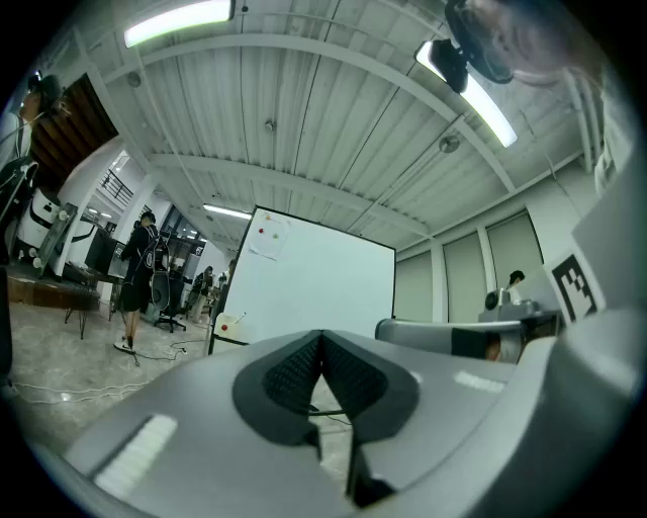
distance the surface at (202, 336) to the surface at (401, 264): 447 cm
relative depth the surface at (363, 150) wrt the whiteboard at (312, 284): 57 cm
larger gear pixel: Can't see any larger gear
